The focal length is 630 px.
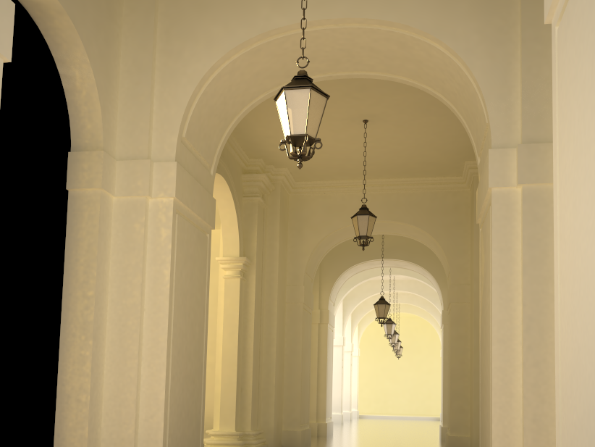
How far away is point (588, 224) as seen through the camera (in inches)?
115

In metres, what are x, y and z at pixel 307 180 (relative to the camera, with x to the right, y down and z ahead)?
(0.25, -1.03, 16.20)

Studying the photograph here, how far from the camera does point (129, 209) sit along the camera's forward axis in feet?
24.9

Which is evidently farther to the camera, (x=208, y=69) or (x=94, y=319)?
(x=208, y=69)

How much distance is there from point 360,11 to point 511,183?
105 inches

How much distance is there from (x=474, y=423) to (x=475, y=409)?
0.99 feet

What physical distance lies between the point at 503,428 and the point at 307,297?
399 inches

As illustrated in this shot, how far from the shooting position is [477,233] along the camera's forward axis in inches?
564

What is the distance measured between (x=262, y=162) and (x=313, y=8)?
23.5 feet

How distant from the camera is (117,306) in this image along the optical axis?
23.9ft

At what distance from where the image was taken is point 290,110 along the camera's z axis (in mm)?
5726

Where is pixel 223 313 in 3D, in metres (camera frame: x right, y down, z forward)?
(-1.67, 2.00, 14.14)

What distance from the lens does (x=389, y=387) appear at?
40.2 meters

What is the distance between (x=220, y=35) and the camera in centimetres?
804

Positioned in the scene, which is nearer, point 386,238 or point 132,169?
point 132,169

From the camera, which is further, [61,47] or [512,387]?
[61,47]

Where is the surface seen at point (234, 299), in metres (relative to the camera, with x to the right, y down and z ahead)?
(-1.37, 1.65, 13.80)

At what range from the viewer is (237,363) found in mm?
13420

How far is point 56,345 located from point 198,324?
6.22 ft

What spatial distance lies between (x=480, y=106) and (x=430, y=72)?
1085 mm

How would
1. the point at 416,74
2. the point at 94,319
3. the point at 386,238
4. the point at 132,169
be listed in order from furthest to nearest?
the point at 386,238
the point at 416,74
the point at 132,169
the point at 94,319

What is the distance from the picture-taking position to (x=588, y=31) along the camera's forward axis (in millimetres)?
3124

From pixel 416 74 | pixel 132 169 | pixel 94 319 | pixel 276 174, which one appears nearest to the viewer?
pixel 94 319
